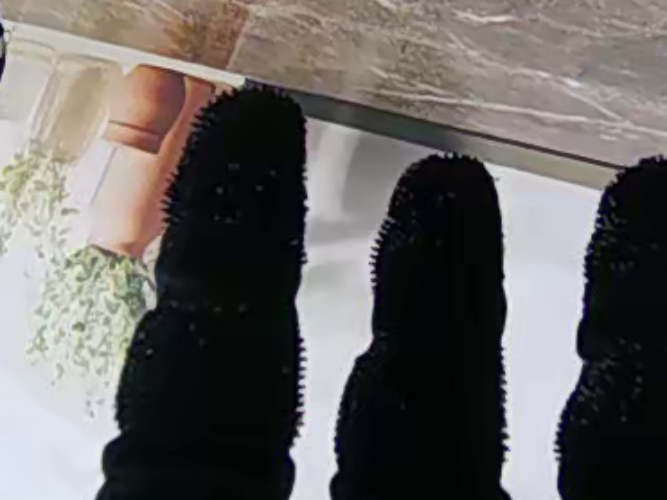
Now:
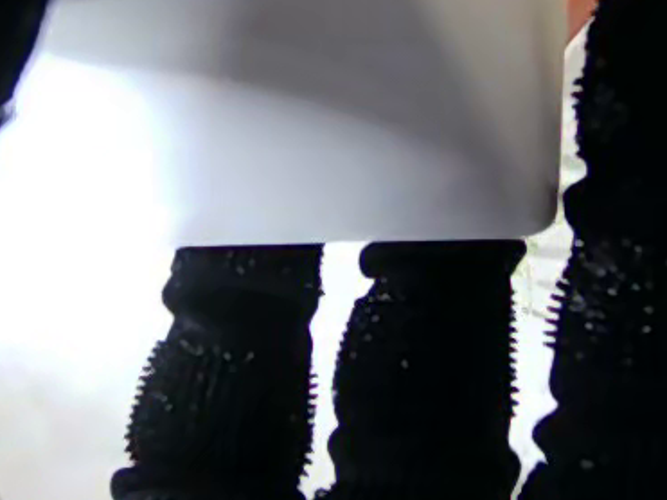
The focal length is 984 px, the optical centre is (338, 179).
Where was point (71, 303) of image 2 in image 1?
out of view
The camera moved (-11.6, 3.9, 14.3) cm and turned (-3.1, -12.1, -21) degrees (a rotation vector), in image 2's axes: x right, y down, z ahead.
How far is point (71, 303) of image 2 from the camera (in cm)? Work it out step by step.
In image 1: out of view, so can't triangulate
Estimated depth ≈ 77.7 cm
